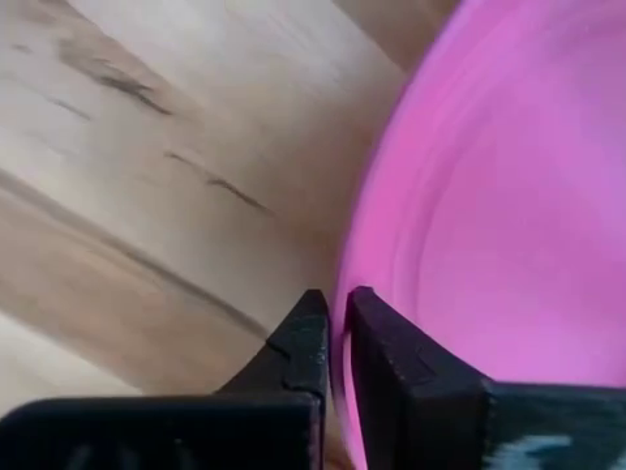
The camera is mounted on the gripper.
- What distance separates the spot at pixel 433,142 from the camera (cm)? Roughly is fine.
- 12 centimeters
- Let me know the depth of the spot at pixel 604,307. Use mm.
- 159 millimeters
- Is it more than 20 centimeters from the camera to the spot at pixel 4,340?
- No
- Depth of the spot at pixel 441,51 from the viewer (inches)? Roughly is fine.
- 4 inches
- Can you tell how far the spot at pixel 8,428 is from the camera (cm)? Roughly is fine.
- 3 centimeters
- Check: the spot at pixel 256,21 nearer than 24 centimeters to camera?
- Yes
